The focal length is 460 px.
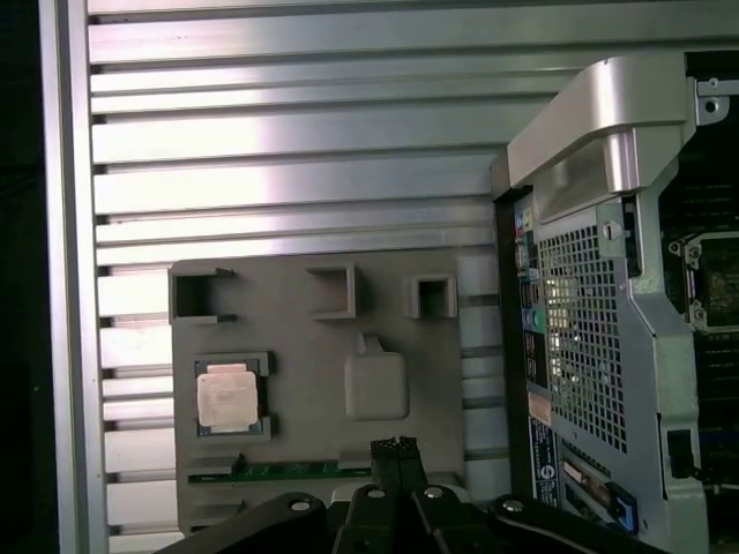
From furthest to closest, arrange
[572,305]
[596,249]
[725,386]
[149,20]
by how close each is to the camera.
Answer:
[149,20] → [725,386] → [572,305] → [596,249]

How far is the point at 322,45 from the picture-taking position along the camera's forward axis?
14.22 inches

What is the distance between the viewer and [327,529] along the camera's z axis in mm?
106

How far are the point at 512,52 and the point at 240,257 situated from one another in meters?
0.270

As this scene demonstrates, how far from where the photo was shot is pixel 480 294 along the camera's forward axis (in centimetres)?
35.8

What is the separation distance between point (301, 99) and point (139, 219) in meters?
0.159

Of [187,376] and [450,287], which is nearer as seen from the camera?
[450,287]

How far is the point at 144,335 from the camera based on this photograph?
13.89 inches

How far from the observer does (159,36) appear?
0.359 metres

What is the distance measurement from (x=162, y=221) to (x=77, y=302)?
0.299 ft

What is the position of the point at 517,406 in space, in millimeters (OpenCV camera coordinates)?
(112, 93, 339)

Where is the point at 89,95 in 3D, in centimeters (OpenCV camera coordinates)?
(-22.0, -14.8, 35.9)

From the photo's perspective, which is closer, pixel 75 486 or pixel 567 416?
pixel 567 416

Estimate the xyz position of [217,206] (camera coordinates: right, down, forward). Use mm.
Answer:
(-116, -59, 356)

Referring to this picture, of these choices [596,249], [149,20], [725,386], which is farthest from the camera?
[149,20]

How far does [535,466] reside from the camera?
338 millimetres

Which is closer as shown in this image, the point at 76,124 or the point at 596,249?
the point at 596,249

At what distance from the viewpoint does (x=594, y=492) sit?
281mm

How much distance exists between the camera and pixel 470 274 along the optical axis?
358mm

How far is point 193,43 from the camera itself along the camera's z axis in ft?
1.179

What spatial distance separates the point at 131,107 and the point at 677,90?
0.362 metres

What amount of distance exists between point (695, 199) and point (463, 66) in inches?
8.02

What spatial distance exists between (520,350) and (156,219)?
0.969 ft
